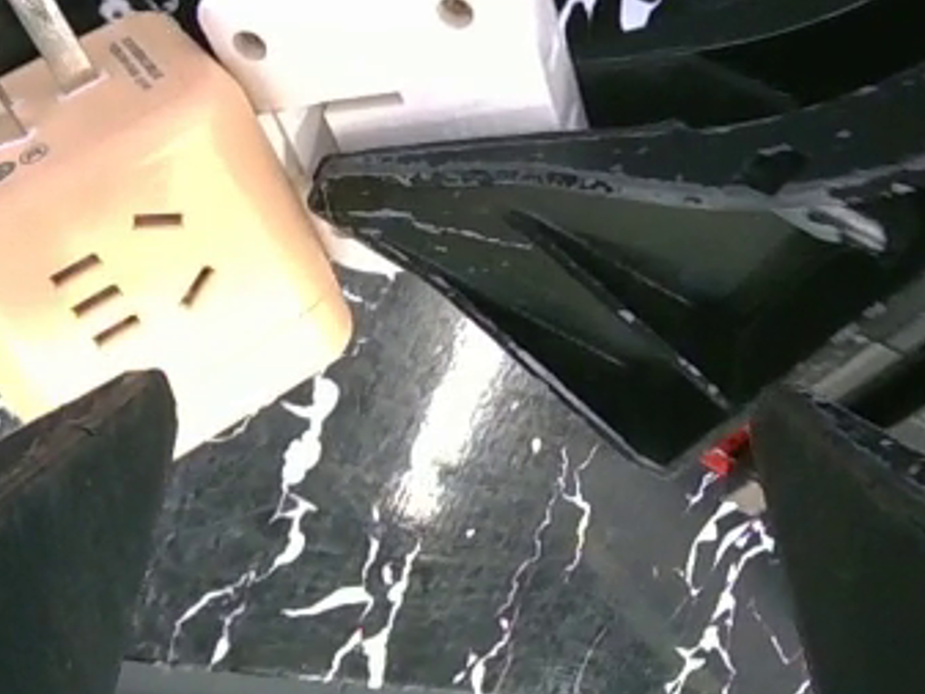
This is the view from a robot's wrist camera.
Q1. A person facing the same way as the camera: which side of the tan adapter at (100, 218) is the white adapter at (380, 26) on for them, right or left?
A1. right

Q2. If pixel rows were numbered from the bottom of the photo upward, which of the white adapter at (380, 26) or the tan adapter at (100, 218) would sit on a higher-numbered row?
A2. the white adapter

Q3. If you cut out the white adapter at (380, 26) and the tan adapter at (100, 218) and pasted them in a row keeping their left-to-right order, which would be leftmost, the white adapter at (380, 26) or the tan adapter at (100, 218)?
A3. the tan adapter

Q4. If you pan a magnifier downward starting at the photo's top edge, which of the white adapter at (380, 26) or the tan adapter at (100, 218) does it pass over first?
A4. the white adapter

